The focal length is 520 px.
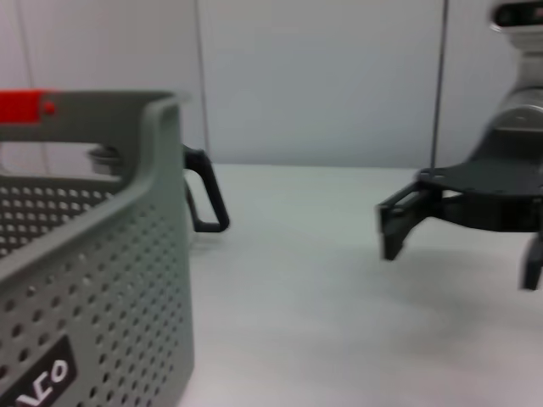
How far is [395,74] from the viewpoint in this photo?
0.838 metres

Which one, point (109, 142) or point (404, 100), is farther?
point (404, 100)

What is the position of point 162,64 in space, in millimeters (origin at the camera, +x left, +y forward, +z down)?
(157, 784, -217)

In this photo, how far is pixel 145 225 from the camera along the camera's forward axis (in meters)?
0.267

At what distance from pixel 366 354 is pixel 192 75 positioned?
0.632m

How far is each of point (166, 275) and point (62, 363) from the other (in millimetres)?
95

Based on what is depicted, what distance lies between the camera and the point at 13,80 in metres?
0.517

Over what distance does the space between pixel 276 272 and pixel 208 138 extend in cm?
48.6

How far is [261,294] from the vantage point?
0.467 meters

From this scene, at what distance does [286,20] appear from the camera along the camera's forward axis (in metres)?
0.841

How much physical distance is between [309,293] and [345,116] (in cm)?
48.1

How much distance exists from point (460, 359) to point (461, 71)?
58.0cm

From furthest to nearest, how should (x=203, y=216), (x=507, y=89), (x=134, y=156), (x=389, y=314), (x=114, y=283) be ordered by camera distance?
(x=507, y=89)
(x=203, y=216)
(x=389, y=314)
(x=134, y=156)
(x=114, y=283)

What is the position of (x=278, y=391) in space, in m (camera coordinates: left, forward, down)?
(-0.008, 0.344, 0.122)

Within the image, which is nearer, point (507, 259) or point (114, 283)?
point (114, 283)

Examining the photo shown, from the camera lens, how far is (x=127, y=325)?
25.5 cm

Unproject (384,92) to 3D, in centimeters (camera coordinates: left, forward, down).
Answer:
(-19.4, 85.1, -18.8)

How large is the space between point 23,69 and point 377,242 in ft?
1.343

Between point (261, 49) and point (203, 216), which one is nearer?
point (203, 216)

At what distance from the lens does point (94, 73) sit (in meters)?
0.634

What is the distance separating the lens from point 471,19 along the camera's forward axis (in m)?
0.791

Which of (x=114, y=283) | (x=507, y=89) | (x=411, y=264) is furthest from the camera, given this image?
(x=507, y=89)

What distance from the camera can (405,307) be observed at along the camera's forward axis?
43.4 centimetres
